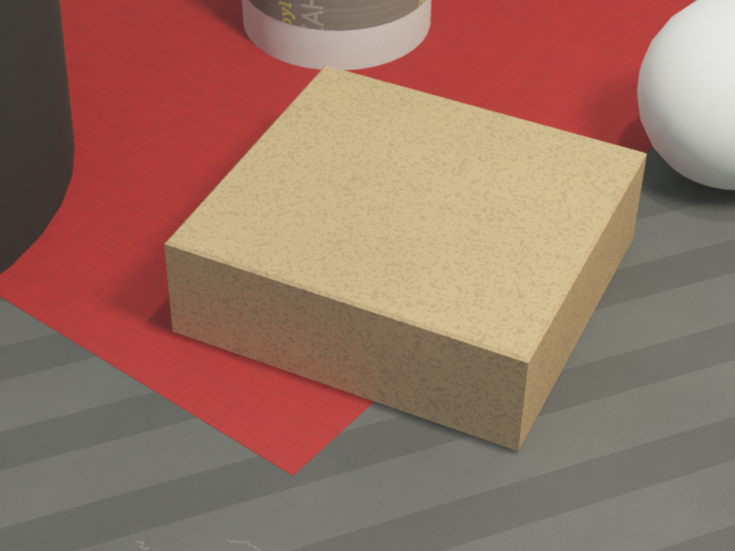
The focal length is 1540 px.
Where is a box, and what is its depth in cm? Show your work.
Location: (409, 251)
Edge pixels: (224, 178), (595, 307)
Apparent span = sqrt((595 - 224)^2 + (307 - 178)^2) = 393 px
Real span ≈ 10.3 cm
Distance from the camera = focal length * real span / apparent span = 1540 * 10.3 / 393 = 40.4 cm
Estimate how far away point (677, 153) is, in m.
0.434
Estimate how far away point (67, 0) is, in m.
0.530
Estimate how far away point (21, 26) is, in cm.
39.3
